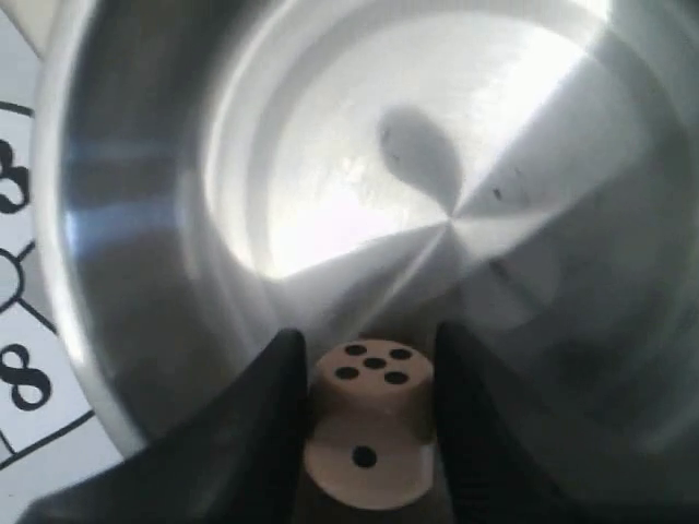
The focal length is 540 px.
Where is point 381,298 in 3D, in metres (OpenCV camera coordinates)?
(0.009, 0.016, 0.152)

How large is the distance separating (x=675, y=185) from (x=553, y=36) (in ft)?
0.153

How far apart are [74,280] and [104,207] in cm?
1.8

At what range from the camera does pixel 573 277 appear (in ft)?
0.461

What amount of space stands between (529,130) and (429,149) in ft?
0.082

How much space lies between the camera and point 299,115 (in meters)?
0.147

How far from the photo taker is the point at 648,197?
0.133m

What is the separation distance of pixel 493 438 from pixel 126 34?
0.109 meters

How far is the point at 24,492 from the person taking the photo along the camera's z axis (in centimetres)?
19.4

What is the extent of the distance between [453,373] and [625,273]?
2.55 inches

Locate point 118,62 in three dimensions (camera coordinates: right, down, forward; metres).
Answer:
(-0.052, -0.040, 0.122)

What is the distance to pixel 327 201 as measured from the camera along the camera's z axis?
0.494 feet

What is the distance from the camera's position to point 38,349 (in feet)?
0.597

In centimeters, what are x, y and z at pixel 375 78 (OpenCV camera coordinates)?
(0.7, -4.3, 14.2)

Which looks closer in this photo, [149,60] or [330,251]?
[149,60]

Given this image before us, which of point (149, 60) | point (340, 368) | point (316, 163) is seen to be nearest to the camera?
point (340, 368)

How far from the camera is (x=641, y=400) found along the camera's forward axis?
14.0 centimetres

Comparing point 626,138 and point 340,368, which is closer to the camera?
point 340,368

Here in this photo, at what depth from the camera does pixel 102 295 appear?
128mm

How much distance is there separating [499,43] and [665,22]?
3.6cm

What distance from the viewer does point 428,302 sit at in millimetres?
149

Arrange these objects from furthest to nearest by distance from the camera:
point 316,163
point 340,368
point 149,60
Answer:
point 316,163, point 149,60, point 340,368
